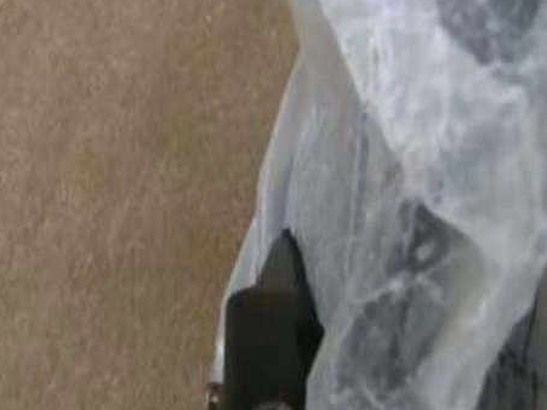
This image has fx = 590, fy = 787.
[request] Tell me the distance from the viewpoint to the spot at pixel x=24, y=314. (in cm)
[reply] About 38.8cm
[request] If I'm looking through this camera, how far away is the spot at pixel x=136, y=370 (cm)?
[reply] About 37.9cm
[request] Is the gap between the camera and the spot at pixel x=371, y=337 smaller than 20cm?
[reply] Yes
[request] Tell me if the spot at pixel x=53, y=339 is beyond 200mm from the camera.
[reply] Yes
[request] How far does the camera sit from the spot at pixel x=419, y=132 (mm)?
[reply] About 86mm
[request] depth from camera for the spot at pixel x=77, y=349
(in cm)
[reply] About 38.3cm
